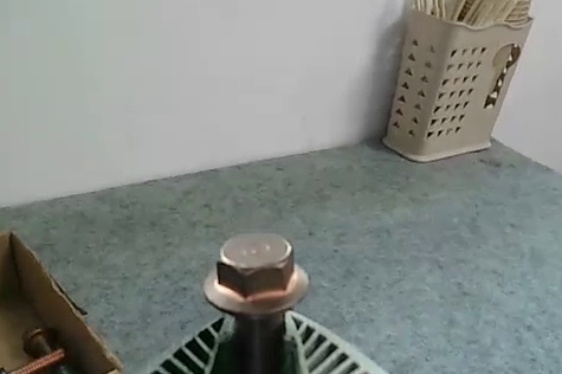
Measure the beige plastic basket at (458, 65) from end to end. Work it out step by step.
True size ≈ 16.0 cm
Opposite edges: (443, 158), (468, 27)
Size in pixels = √((468 - 443)² + (158 - 27)²) = 133 px
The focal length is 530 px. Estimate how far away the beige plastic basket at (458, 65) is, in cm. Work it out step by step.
Distance from the camera = focal length · true size / size in pixels = 530 · 16.0 / 133 = 63.8 cm
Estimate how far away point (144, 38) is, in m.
0.456
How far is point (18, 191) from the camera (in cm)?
45.9
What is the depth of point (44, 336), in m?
0.318
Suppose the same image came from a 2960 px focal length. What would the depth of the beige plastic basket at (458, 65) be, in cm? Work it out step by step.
Distance from the camera = focal length · true size / size in pixels = 2960 · 16.0 / 133 = 356.1 cm
